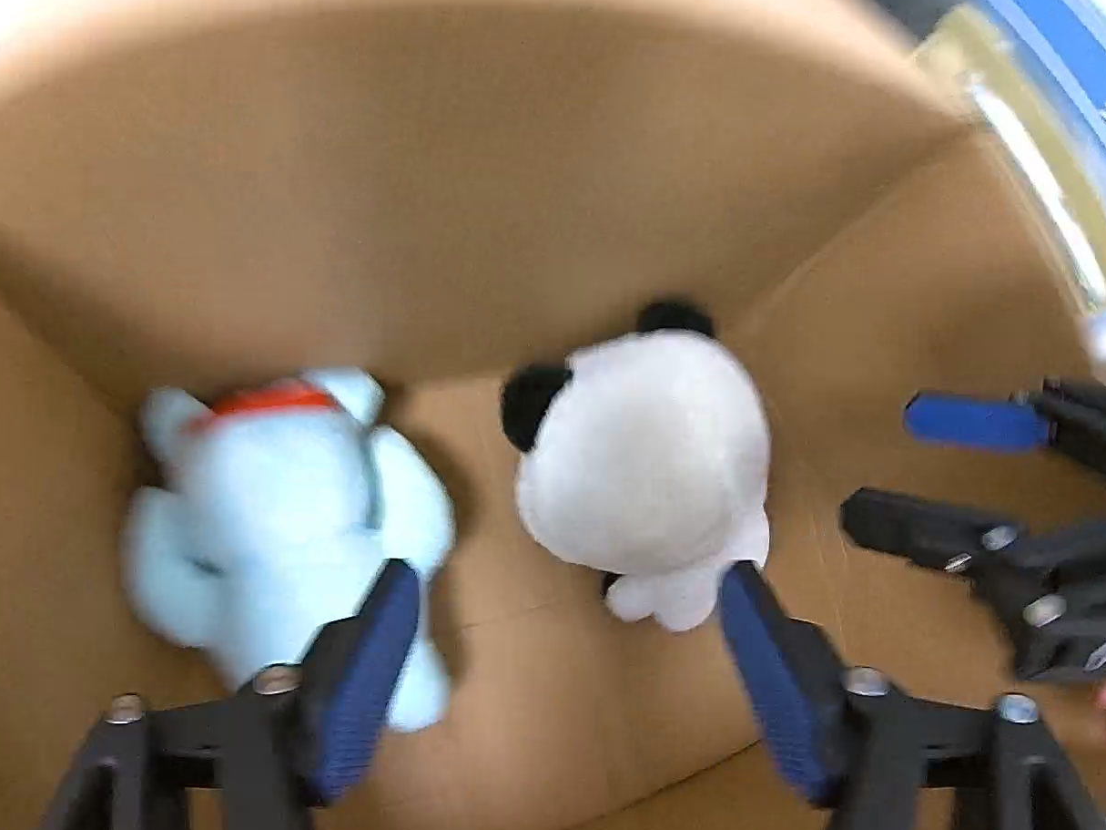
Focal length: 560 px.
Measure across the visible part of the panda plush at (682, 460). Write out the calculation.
True span ≈ 15.8 cm
Edge pixels: (531, 535), (765, 420)
Apparent span = sqrt((765 - 531)^2 + (535 - 420)^2) = 261 px
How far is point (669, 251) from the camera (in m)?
0.286
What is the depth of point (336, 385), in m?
0.302
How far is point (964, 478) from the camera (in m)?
0.238
